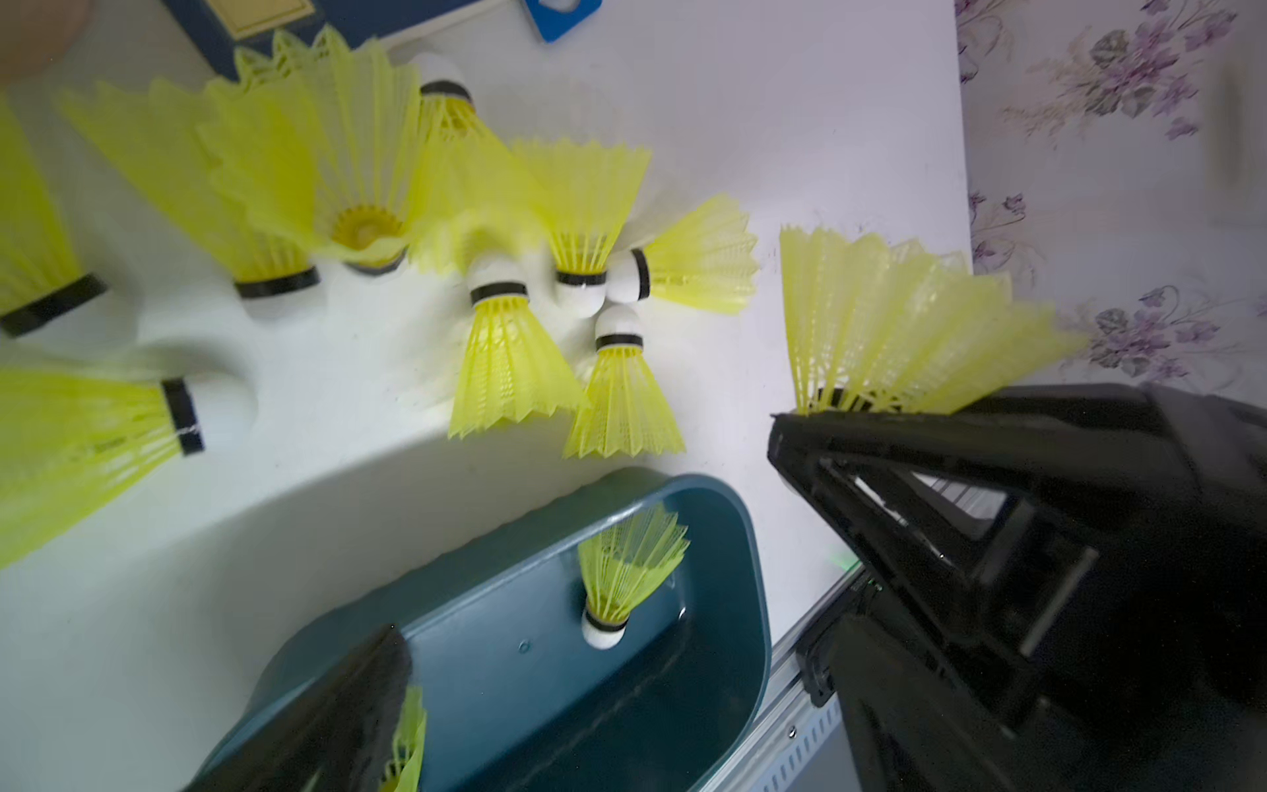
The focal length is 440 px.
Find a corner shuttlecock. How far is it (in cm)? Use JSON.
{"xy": [912, 336], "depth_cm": 12.8}
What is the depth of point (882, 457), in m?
0.125
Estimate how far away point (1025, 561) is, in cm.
10.2
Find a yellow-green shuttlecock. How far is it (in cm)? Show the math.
Location: (631, 556)
Opposite edges: (582, 614), (665, 509)
Size in the image = √((665 - 582)² + (614 - 509)²) = 134 px
True size ≈ 7.4 cm
Distance = focal length · true size / size in the image = 440 · 7.4 / 134 = 24.3 cm
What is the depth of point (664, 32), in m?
0.253
